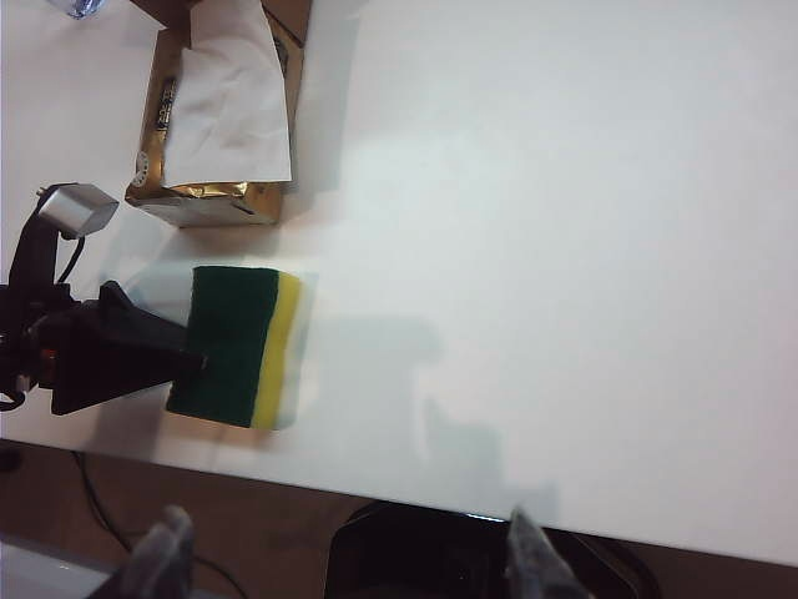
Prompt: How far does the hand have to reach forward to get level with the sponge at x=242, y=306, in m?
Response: Around 0.254 m forward.

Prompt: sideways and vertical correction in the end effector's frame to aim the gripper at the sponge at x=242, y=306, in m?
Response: It's 0.105 m left and 0.121 m down.

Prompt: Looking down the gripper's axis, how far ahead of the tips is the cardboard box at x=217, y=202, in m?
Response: Around 0.292 m to go.

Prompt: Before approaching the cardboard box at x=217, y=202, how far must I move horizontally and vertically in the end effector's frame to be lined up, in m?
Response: You'd move 0.123 m left and 0.063 m down.

